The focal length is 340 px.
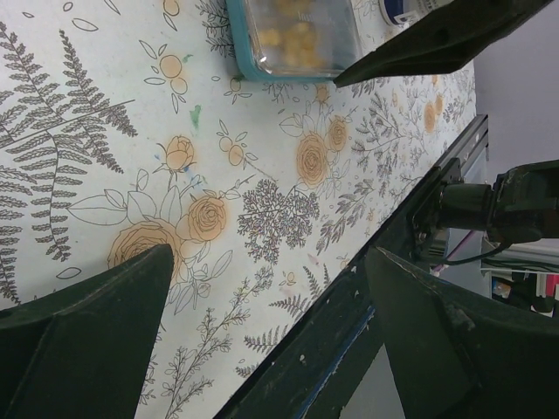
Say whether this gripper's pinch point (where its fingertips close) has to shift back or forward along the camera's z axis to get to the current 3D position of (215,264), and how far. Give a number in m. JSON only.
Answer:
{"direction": "forward", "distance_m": 0.054}

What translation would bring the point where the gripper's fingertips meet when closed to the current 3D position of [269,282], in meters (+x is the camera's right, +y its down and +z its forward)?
(-0.001, 0.031, 0.090)

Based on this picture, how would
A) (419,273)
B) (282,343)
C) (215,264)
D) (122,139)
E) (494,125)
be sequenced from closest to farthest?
(419,273) → (122,139) → (215,264) → (282,343) → (494,125)

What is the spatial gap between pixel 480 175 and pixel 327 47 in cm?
57.6

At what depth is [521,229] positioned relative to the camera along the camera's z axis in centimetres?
38.2

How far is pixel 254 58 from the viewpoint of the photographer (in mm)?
188

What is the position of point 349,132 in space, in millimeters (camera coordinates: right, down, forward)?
(68, -71, 302)

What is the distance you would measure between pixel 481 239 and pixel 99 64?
0.70 m

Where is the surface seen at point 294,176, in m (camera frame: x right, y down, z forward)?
(0.016, -0.026, 0.251)

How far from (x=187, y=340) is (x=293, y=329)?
10.2 centimetres

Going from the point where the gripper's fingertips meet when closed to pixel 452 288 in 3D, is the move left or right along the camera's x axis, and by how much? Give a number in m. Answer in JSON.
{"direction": "right", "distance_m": 0.052}

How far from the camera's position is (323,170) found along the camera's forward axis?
0.28 metres

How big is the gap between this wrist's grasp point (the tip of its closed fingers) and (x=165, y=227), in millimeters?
62

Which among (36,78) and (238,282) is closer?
(36,78)

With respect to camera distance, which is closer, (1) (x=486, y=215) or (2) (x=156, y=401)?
(2) (x=156, y=401)

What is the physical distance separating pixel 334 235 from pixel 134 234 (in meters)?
0.18

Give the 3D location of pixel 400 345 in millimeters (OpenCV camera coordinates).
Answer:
(42, 43, 111)

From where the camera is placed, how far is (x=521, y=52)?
1.855 feet

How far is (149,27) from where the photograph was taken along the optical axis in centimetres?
16.4

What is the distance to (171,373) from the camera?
0.19 metres

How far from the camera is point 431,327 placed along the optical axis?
0.09 metres

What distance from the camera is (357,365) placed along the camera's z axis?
1.127ft

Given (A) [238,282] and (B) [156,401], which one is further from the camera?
(A) [238,282]

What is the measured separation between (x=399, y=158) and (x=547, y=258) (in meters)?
0.47

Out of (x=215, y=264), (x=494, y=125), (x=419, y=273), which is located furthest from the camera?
(x=494, y=125)

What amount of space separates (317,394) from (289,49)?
0.27m

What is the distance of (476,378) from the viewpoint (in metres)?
0.07
